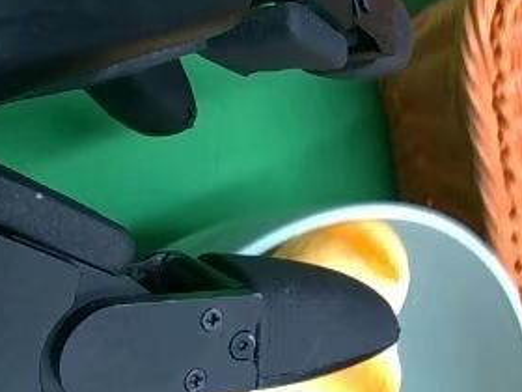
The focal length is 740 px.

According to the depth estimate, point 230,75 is 28 cm from the camera.
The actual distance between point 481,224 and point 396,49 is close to 10 cm.
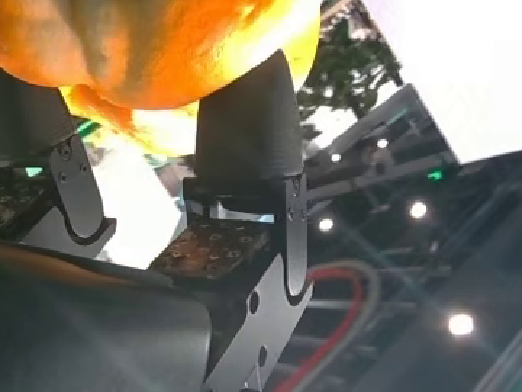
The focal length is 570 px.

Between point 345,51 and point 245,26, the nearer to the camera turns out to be point 245,26.
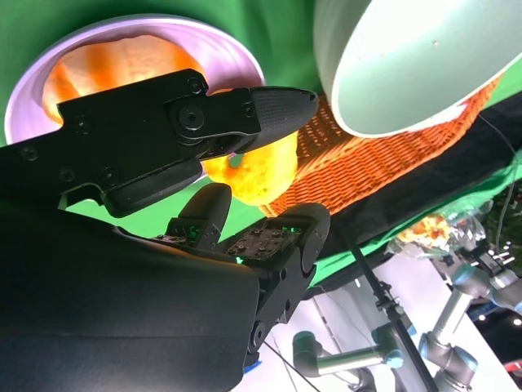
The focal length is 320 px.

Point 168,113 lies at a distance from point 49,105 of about 18 cm.
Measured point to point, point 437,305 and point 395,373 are 52 cm apart.
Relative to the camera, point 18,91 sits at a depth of 19 cm.
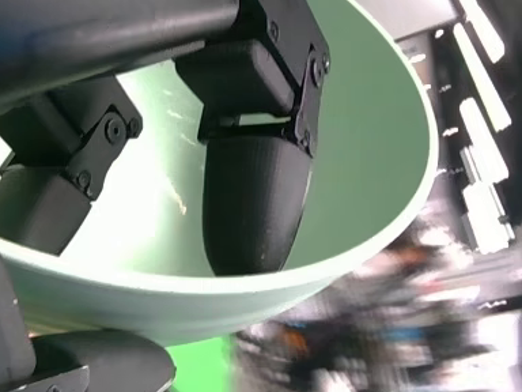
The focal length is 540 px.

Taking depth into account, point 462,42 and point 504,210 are 167 cm apart.
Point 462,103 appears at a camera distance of 513 cm.
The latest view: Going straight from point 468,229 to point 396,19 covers 379 cm.
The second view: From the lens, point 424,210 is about 528 cm away.
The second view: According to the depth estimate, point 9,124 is 11 cm from the camera.
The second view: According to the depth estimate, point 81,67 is 9 cm from the camera.
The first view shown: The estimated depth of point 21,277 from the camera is 10 cm.
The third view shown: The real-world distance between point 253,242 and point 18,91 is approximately 18 cm.
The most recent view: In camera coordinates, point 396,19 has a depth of 152 cm.
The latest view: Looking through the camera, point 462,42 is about 518 cm away.
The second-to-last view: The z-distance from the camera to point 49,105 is 21 cm.
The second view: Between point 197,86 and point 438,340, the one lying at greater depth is point 438,340.
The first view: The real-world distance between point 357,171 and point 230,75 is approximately 8 cm.
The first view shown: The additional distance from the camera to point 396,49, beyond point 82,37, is 11 cm.
